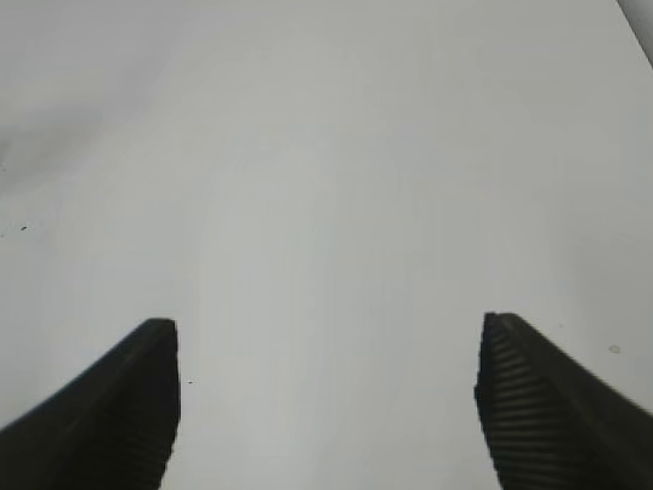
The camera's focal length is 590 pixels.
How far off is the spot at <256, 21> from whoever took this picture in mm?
~571 mm.

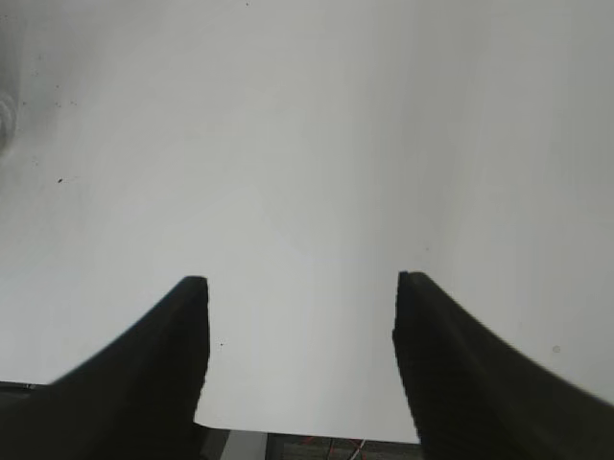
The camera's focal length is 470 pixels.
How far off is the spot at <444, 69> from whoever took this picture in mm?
~354 mm.

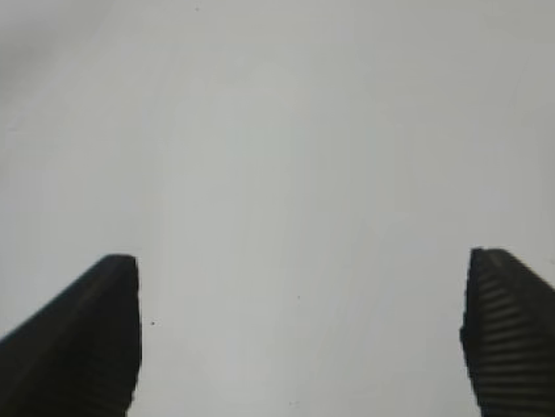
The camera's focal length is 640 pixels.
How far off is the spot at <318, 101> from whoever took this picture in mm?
~454 mm.

